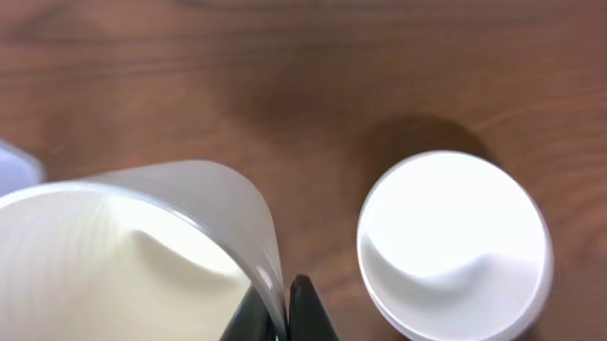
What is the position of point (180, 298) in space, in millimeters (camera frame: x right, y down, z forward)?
(-47, 49, 147)

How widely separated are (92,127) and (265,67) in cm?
14.3

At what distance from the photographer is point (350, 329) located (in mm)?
282

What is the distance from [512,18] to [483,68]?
0.052m

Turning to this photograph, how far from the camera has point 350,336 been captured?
0.281 m

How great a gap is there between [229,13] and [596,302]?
1.158 feet

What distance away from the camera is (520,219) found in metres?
0.264

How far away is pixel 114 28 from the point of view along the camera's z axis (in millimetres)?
308

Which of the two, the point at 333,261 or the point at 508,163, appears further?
the point at 508,163

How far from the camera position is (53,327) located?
0.110 meters

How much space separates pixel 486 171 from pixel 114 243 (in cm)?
22.5

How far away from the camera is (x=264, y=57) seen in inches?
12.25

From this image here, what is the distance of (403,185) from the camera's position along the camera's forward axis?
29.9 cm

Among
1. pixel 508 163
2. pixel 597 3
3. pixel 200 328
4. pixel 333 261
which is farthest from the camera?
pixel 597 3

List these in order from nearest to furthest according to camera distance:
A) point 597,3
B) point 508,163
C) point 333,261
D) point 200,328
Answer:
point 200,328 → point 333,261 → point 508,163 → point 597,3

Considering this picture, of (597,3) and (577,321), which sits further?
(597,3)

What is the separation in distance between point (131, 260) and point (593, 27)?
387 mm

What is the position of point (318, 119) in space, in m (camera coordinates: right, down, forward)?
(0.011, -0.040, 0.306)

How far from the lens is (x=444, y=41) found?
0.323 meters

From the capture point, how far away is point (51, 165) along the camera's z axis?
28.7 cm

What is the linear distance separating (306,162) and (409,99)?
9.6cm

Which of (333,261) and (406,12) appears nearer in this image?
(333,261)

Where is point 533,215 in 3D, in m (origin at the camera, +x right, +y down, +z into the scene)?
(0.144, 0.028, 0.254)
